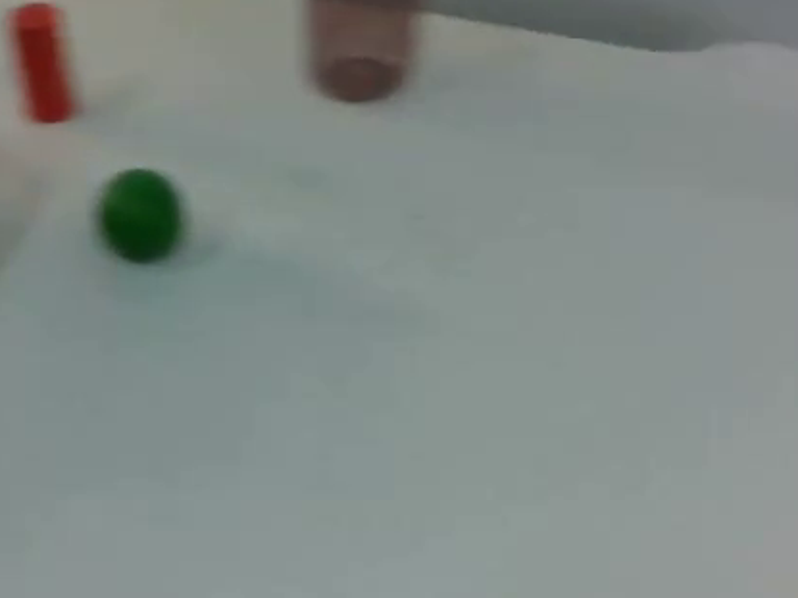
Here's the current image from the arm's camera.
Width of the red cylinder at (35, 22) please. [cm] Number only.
2.6
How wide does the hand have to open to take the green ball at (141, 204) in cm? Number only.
4.2
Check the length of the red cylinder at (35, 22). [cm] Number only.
6.4
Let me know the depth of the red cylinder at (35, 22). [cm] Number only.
64.5
